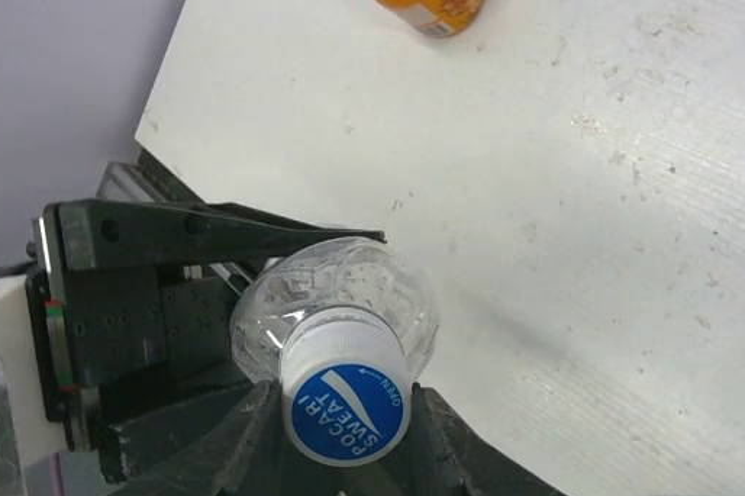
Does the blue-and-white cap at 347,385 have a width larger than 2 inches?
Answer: No
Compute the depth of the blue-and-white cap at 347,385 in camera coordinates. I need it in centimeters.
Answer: 13.3
